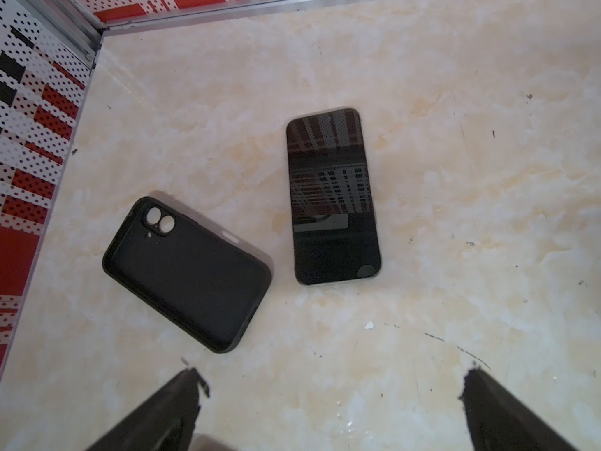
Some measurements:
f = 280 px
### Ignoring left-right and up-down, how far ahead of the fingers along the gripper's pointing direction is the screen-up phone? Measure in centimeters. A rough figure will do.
16 cm.

